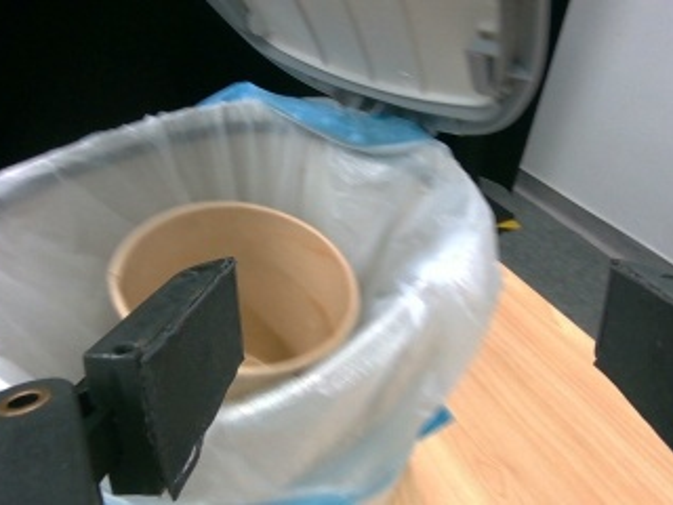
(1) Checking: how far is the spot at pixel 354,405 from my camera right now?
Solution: 13.4 cm
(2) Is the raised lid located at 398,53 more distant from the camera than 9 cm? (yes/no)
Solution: yes
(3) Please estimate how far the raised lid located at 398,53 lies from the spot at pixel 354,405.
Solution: 15.9 cm
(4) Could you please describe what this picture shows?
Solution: A tan, round, open container sits inside a bin lined with a translucent plastic bag on a wooden surface, with the bin's lid raised and dark gripper fingers in the foreground.
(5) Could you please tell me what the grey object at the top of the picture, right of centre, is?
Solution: It is the raised lid of the bin.
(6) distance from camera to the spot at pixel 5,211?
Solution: 21.2 cm
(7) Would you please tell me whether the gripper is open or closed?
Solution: It is open.
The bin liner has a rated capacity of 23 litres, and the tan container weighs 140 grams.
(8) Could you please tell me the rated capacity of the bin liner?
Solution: The bin liner has a rated capacity of 23 litres.
